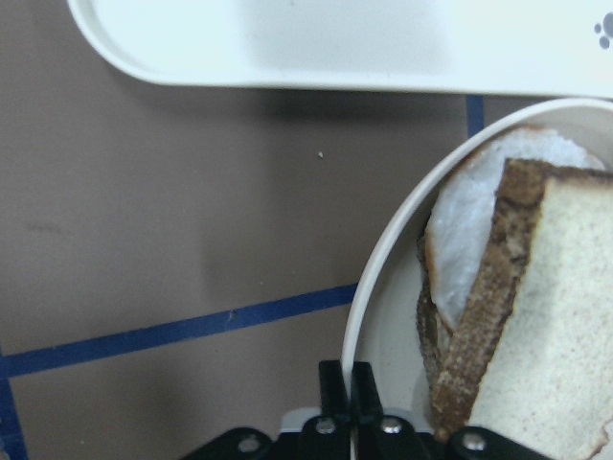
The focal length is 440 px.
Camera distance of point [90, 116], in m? 0.194 m.
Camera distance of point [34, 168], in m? 0.190 m.
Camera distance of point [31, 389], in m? 0.200 m.
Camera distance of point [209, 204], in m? 0.214 m.
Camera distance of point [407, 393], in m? 0.197 m.
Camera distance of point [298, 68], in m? 0.218 m.
